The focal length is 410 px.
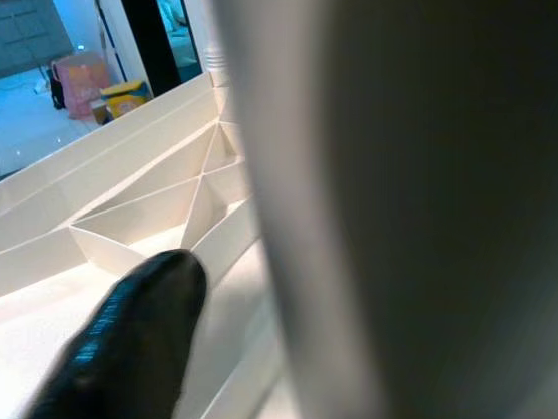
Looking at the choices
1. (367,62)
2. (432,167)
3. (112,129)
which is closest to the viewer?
(432,167)

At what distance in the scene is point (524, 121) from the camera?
0.08 meters

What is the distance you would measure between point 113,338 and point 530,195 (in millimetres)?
75

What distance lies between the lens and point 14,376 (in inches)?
6.98

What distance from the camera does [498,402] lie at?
0.253 ft

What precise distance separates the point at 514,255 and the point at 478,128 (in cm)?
3.0

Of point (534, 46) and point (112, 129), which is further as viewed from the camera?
point (112, 129)

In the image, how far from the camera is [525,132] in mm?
70

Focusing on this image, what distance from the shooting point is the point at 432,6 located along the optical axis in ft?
0.31

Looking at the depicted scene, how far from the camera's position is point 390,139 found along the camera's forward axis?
7.7 centimetres

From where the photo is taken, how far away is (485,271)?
7.3cm

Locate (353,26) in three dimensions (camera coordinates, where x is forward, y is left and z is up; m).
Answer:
(0.100, -0.018, 0.046)

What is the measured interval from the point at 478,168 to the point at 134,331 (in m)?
0.07

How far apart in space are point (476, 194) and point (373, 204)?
18 mm

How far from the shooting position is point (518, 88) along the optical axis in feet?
0.31

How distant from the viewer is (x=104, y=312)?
0.260 ft

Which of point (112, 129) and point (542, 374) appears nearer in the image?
point (542, 374)

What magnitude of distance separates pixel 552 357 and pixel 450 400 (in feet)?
0.07

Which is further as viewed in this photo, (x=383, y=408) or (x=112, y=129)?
(x=112, y=129)

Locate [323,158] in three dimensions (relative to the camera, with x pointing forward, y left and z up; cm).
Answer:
(8.3, -0.9, 1.0)

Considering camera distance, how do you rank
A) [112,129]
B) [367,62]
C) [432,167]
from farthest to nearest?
1. [112,129]
2. [367,62]
3. [432,167]

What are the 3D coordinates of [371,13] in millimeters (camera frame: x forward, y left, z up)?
(101, -23, 49)
